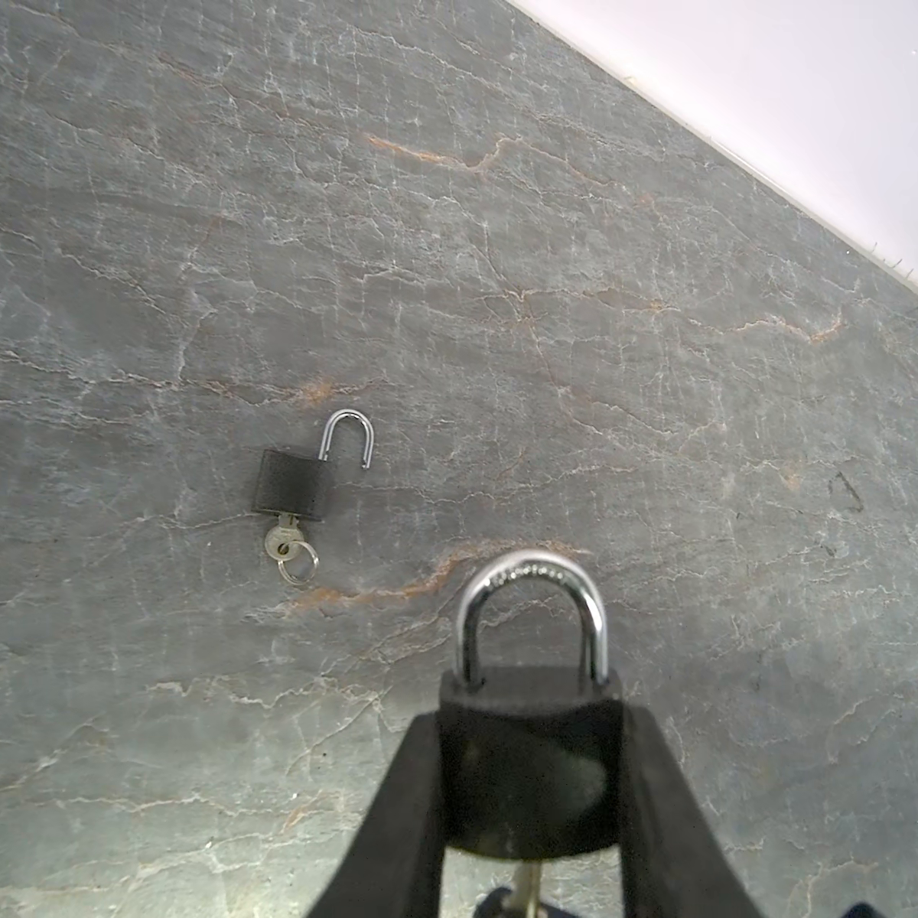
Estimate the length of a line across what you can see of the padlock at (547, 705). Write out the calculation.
True span ≈ 3.1 cm
Opposite edges: (440, 705), (622, 705)
Span in the image = 622 − 440 = 182 px
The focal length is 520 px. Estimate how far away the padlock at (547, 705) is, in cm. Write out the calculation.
Depth = focal length × true span ÷ span in the image = 520 × 3.1 ÷ 182 = 8.9 cm
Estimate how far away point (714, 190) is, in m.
0.496
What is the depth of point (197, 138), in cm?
28.2
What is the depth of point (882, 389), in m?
0.547
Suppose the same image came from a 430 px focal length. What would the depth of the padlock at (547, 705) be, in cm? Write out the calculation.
Depth = focal length × true span ÷ span in the image = 430 × 3.1 ÷ 182 = 7.3 cm
